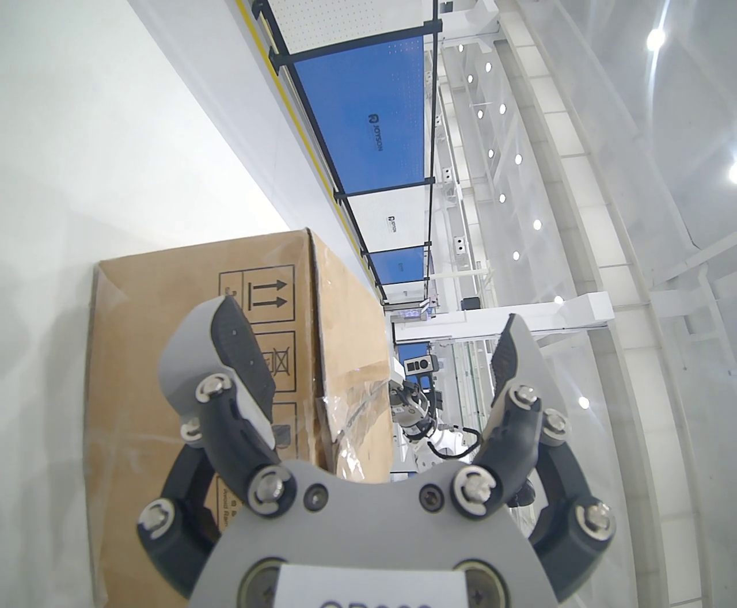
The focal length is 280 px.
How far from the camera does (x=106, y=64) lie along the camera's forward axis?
0.19 m

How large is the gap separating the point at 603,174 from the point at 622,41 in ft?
11.16

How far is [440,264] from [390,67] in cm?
791.8

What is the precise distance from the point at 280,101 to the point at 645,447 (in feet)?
32.12

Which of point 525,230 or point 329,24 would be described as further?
point 525,230

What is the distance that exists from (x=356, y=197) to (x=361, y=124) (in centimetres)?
95.8

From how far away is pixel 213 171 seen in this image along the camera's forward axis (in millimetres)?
318

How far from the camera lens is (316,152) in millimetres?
2685

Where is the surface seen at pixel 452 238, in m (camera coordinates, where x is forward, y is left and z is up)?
(9.741, -2.721, 2.340)

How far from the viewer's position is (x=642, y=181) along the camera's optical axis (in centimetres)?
673.8

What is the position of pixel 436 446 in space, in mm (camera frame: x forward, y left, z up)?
(470, -104, -245)

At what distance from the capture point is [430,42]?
184.5cm

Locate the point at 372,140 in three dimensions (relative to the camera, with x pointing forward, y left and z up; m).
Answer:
(2.583, 0.033, 1.568)

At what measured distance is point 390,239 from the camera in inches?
167.46

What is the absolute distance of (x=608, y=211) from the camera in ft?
25.04

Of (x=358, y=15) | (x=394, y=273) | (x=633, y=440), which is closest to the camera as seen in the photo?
(x=358, y=15)

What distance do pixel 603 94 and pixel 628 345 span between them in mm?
7030

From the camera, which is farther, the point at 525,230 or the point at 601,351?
the point at 525,230

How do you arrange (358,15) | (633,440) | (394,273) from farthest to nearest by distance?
(633,440)
(394,273)
(358,15)

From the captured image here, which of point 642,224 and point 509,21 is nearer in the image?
point 642,224

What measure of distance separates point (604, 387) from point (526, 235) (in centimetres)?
525.0

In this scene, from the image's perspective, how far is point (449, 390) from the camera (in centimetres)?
954.4

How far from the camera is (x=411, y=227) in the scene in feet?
13.00
